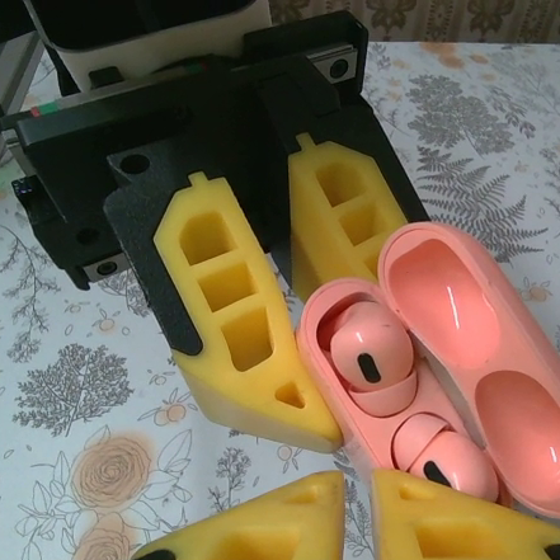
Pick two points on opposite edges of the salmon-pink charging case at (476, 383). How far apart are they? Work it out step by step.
True size ≈ 4.6 cm
Edges: (355, 464), (547, 337)
Size in pixels = √((547 - 355)² + (464 - 337)²) = 230 px
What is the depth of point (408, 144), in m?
0.475
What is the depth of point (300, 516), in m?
0.073
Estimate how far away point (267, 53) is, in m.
0.140
